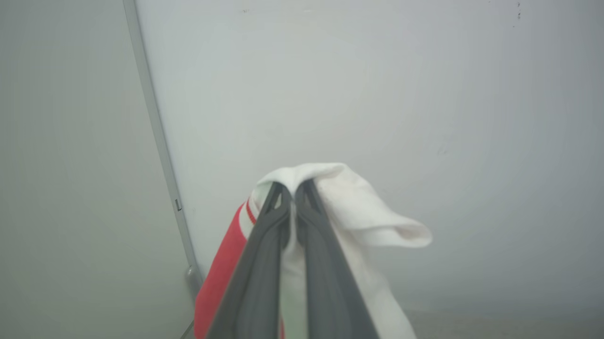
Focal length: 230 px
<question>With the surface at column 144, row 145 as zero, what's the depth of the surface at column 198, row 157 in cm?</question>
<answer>8.9</answer>
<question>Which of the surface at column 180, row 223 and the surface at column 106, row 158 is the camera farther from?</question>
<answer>surface at column 180, row 223</answer>
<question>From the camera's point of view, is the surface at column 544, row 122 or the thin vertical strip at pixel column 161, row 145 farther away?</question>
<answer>thin vertical strip at pixel column 161, row 145</answer>
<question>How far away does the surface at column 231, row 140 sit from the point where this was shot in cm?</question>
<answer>59.0</answer>
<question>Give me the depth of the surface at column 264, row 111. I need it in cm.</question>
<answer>54.7</answer>
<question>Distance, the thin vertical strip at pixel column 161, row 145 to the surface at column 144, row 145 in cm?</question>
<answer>4.8</answer>
